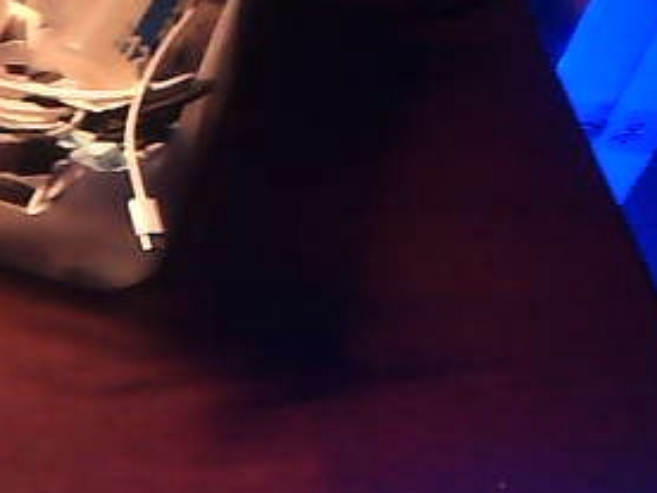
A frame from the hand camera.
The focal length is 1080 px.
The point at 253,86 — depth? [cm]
It's 57.7 cm away.
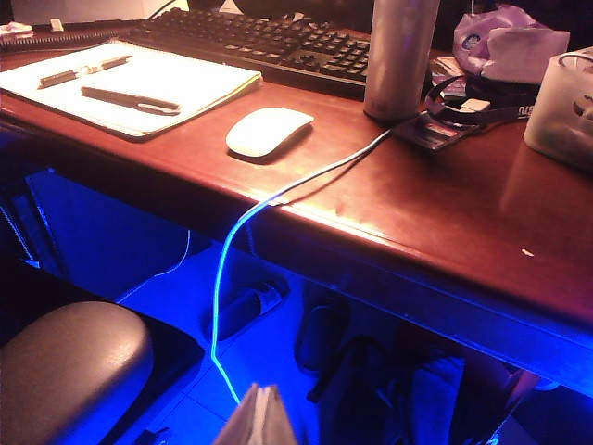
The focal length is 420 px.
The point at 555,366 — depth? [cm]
It's 28.4 cm away.
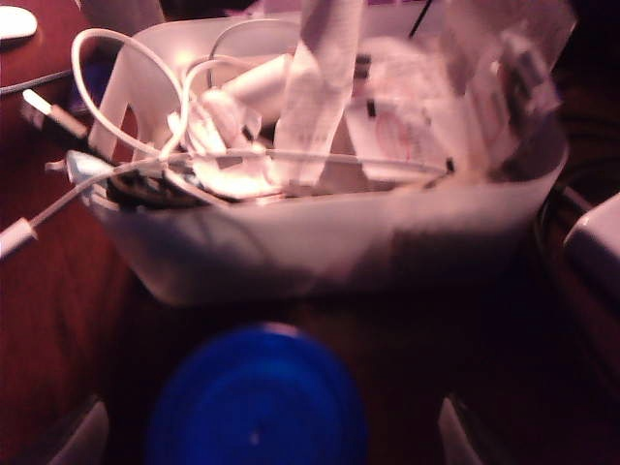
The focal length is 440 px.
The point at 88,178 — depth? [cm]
It's 19.1 cm away.
